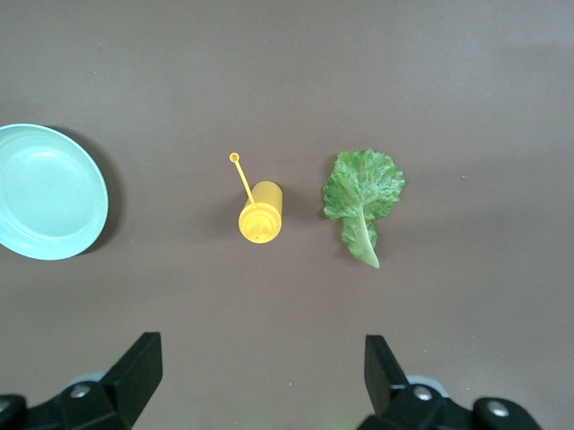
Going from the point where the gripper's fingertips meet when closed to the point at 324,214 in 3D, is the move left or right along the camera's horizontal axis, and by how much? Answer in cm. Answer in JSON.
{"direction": "right", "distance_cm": 6.4}

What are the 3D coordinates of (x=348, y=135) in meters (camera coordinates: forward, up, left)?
(0.498, 0.116, -0.085)

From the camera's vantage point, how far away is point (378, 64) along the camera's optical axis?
0.47 meters

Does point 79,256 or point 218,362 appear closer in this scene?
point 79,256

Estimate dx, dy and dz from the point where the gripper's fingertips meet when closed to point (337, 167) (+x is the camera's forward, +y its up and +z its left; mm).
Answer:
(324, 129, -79)

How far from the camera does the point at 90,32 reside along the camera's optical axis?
459 millimetres

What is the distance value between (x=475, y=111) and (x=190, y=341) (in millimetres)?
573

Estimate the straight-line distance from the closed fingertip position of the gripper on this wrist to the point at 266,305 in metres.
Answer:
0.42

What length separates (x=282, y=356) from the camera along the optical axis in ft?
1.96

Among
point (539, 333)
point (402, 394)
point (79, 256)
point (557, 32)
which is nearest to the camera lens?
point (402, 394)

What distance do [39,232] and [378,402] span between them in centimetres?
57.8

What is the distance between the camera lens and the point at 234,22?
0.46 meters

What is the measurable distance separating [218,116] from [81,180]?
0.734 ft

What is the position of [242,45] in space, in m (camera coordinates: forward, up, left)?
(0.465, 0.231, 0.063)

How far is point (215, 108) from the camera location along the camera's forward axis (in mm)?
486

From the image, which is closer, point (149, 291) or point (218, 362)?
point (149, 291)

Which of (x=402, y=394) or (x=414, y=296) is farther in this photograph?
(x=414, y=296)

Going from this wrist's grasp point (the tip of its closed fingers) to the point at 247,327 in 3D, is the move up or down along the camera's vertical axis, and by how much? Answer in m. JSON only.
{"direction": "down", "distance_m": 0.126}

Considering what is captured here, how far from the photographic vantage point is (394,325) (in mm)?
582

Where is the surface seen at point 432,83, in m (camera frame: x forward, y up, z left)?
(0.480, 0.185, -0.200)

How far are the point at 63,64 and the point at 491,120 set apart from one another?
0.60 metres

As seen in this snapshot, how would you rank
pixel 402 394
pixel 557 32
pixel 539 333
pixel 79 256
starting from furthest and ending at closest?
pixel 539 333 → pixel 79 256 → pixel 557 32 → pixel 402 394

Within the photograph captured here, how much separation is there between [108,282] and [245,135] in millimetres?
326

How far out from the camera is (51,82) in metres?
0.47

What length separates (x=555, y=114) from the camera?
1.613 ft

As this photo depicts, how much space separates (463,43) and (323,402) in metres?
0.62

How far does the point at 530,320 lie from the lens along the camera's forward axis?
0.58 m
